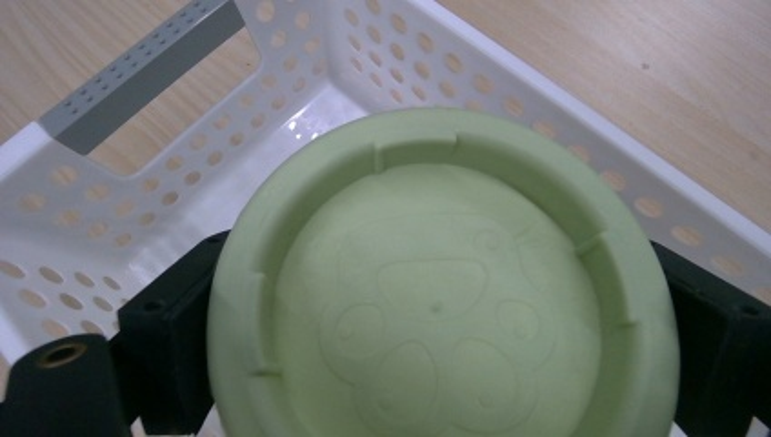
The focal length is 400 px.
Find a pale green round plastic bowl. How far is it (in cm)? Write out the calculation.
Pixel: (440, 304)
Edge pixels: (217, 273), (660, 273)
Span in the image = 660 - 217 = 443 px
True span ≈ 7.8 cm
Distance from the camera = focal length × true span / span in the image = 400 × 7.8 / 443 = 7.0 cm
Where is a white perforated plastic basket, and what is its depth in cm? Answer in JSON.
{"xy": [370, 57], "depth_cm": 18.8}
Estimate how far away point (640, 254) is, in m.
0.071
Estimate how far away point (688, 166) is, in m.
0.202
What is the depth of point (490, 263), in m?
0.076
